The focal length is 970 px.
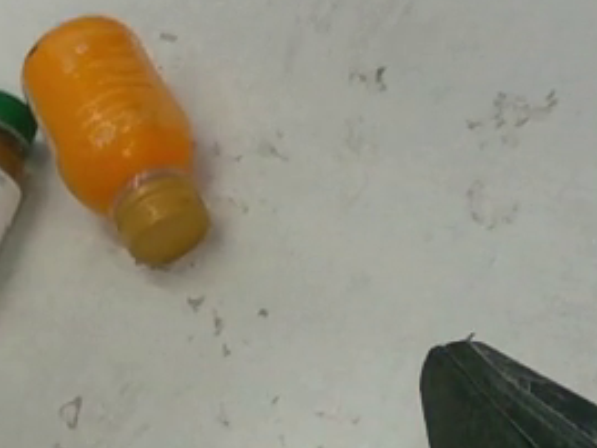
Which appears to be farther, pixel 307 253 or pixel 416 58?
pixel 416 58

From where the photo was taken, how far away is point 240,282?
0.424 meters

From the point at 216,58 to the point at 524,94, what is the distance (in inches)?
6.23

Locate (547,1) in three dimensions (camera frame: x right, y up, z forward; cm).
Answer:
(11.1, 10.2, 45.8)

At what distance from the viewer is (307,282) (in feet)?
1.362

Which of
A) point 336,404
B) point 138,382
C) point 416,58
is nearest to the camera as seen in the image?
point 336,404

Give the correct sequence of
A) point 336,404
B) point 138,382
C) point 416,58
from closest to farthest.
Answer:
1. point 336,404
2. point 138,382
3. point 416,58

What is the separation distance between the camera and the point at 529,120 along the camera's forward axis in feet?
1.401

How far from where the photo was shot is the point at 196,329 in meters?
0.419

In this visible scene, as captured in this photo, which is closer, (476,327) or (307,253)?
(476,327)

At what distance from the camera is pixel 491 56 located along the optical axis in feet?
1.479

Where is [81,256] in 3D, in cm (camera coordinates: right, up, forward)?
(-10.6, -1.5, 45.9)

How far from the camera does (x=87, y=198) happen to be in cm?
42.9

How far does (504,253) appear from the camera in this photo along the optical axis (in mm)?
397

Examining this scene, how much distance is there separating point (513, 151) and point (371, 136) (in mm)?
63

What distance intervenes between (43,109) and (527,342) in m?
0.236

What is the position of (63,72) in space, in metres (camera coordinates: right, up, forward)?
(-0.109, 0.070, 0.436)

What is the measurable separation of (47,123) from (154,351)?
11.7cm

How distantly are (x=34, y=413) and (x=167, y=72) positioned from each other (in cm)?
19.3

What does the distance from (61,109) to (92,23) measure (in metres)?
0.049

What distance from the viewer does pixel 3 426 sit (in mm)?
420

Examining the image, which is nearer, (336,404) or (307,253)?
(336,404)

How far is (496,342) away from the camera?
0.377 metres
